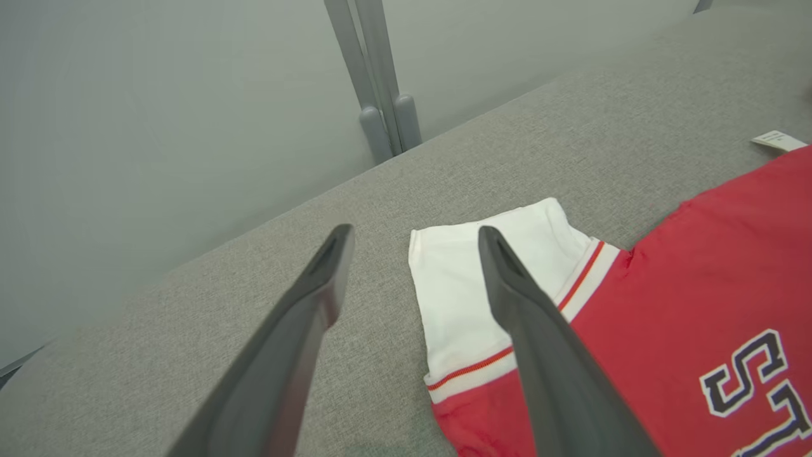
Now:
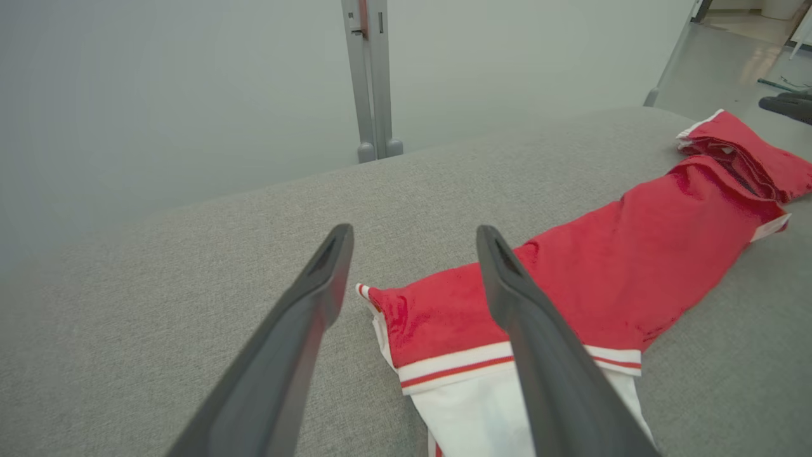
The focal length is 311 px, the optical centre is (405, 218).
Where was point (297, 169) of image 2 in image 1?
[293, 160]
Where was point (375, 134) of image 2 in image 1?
[377, 92]
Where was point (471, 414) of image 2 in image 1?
out of view
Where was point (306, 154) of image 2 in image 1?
[300, 140]
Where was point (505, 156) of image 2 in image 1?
[581, 141]
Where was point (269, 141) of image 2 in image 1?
[250, 136]
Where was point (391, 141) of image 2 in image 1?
[398, 98]
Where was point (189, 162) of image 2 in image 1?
[164, 183]
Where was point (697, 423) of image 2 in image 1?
out of view
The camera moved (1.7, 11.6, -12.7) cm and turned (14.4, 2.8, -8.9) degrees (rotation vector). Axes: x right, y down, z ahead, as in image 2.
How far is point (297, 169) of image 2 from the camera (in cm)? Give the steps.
In image 1: (293, 160)
Lens distortion: small
With the camera's turn undone = (293, 160) rotated by (-14.4, -2.8, 8.9) degrees = (282, 221)
Parallax in y = 221 − 169 = 52 px
Pixels from centre = 221 − 218 = 3 px
Depth = (focal length × move down − pixels from centre × move ahead) ÷ parallax = (311 × 11.6 − 3 × (-12.7)) ÷ 52 = (3607.6 − (-38.1)) ÷ 52 = 3645.7 ÷ 52 = 70.1 cm
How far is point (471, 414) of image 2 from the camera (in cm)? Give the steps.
In image 1: out of view, so can't triangulate
Depth by eye ≈ 17.6 cm
